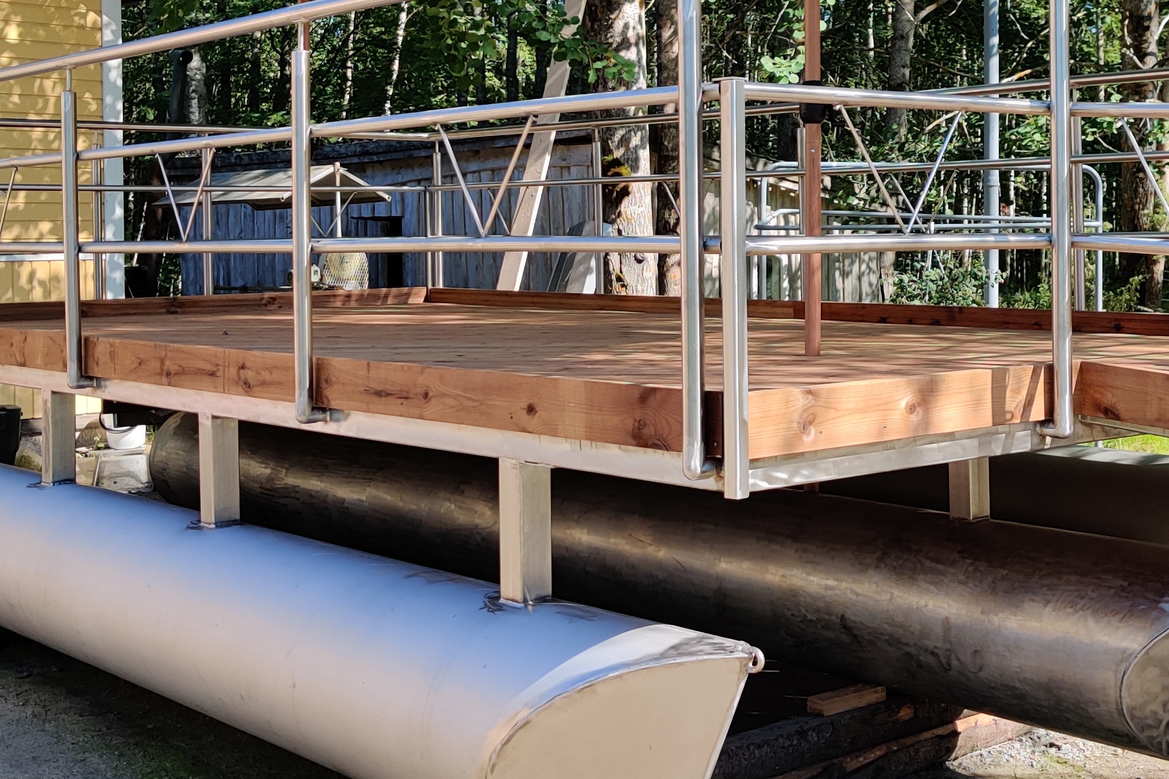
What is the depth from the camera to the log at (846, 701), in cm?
508.0
